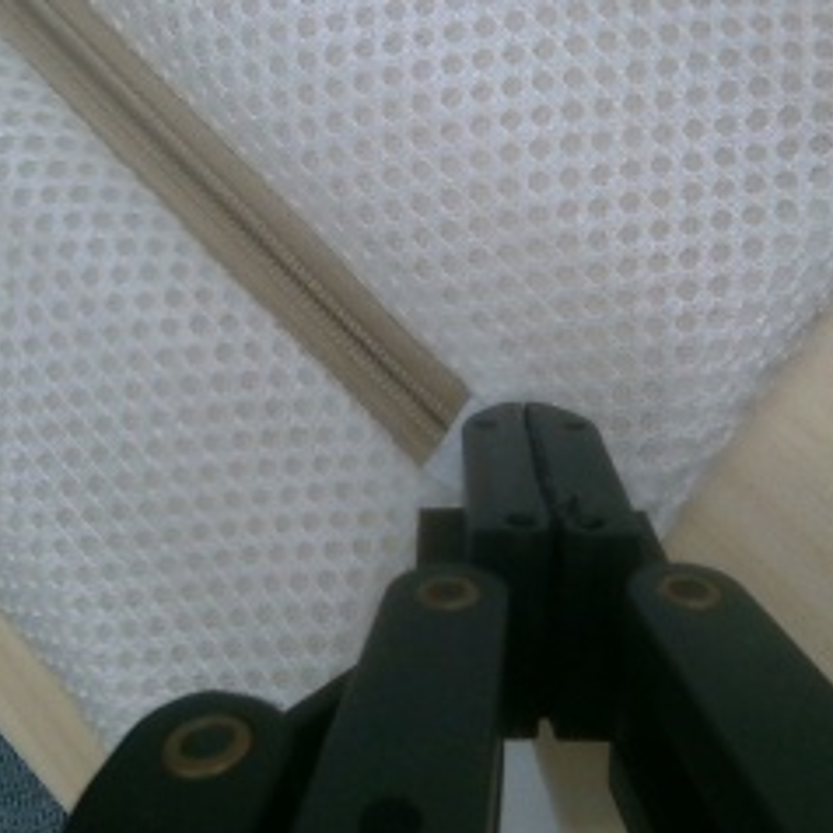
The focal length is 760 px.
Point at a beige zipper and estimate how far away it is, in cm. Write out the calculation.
Position in the image: (239, 218)
Edge pixels: (197, 234), (257, 175)
Size in the image = sqrt((257 - 197)^2 + (234 - 175)^2) = 84 px
Actual size ≈ 1.3 cm
Depth = focal length * actual size / size in the image = 760 * 1.3 / 84 = 11.8 cm
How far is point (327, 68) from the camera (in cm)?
11.5
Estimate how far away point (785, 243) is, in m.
0.10
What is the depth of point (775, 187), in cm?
9.9
